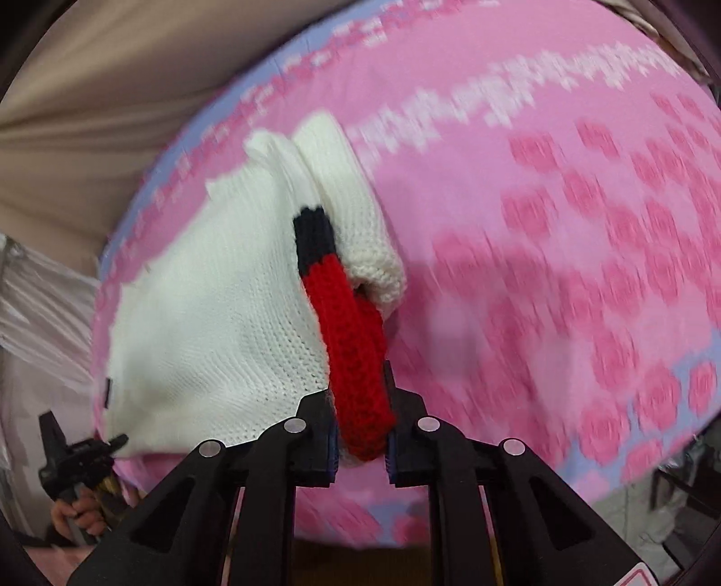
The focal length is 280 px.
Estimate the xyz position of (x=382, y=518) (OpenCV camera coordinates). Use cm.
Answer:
(1.1, 11.4, 11.2)

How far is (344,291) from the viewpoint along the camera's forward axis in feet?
0.33

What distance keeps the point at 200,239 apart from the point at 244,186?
0.07 metres

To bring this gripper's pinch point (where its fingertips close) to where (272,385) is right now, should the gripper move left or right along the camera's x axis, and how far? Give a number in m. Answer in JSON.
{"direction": "left", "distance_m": 0.049}

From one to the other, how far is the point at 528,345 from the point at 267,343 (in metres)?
0.13

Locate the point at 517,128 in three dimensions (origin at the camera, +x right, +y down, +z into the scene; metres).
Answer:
(0.105, -0.116, 0.136)

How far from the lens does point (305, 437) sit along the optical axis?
7.1 centimetres

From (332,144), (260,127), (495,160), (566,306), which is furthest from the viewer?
(260,127)

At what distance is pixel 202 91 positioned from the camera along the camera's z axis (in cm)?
42.5

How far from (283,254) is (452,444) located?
0.13 m

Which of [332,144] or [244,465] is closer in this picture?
[244,465]

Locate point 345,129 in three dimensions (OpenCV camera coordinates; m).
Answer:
(-0.012, -0.141, 0.195)

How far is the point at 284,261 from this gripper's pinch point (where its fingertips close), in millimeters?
79

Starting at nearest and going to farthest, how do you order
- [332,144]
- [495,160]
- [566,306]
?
[566,306] → [495,160] → [332,144]

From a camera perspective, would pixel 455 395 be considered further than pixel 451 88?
No

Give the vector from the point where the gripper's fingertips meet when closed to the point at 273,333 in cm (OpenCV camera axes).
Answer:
(-4.9, -1.9, 1.6)

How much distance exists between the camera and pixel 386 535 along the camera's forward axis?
10.6 centimetres

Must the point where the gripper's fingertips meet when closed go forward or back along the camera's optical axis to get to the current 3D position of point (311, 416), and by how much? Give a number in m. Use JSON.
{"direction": "back", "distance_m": 0.048}

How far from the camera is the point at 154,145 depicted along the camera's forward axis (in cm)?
51.2

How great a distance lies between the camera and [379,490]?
11.9 cm

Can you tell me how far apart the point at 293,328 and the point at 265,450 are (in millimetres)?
79

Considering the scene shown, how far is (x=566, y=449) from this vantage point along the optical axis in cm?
8.6

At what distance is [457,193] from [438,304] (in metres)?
0.07

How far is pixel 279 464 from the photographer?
58 millimetres

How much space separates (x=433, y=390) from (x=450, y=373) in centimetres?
1.1

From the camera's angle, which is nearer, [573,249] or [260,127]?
[573,249]

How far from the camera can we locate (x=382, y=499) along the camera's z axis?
0.383 feet
